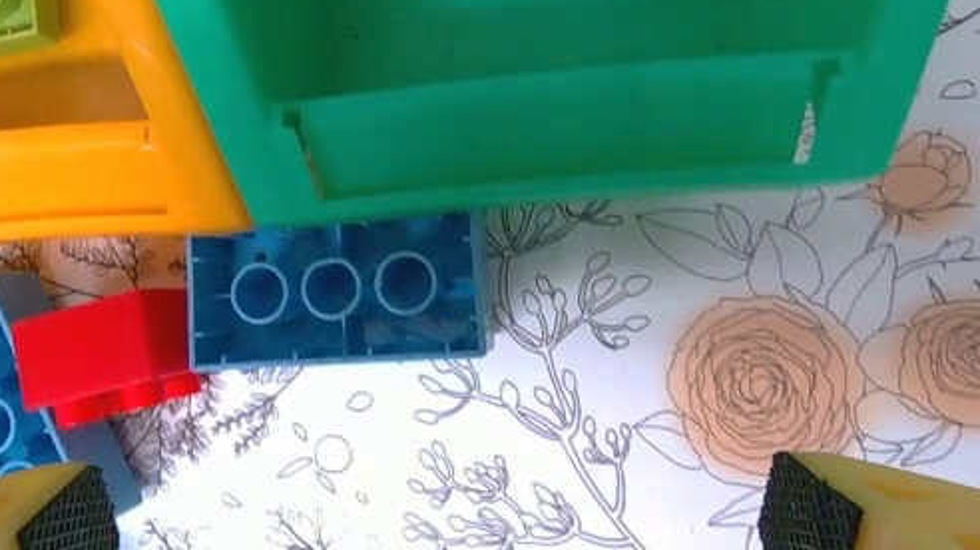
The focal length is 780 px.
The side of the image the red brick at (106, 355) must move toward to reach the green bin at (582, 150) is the right.
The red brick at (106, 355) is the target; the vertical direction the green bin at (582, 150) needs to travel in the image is down.
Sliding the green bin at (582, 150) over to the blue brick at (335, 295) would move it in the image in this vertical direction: down.
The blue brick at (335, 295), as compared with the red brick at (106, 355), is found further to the right in the image.
